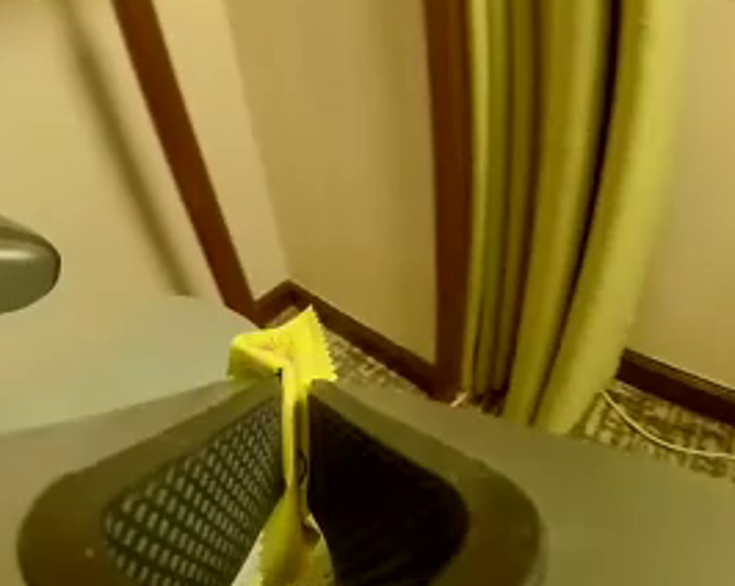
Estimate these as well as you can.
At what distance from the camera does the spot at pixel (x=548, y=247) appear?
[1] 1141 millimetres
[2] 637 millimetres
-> [2] 637 millimetres
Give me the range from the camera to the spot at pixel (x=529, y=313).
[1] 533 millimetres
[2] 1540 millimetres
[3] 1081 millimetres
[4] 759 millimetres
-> [4] 759 millimetres
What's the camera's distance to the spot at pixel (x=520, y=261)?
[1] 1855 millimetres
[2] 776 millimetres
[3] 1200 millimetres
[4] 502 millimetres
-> [2] 776 millimetres
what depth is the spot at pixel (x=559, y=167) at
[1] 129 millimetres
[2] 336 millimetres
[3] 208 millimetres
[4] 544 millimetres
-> [4] 544 millimetres
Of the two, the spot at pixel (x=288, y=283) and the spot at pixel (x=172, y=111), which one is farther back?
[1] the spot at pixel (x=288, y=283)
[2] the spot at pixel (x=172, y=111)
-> [1] the spot at pixel (x=288, y=283)
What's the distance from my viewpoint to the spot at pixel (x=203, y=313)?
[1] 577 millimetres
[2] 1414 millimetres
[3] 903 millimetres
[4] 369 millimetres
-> [1] 577 millimetres
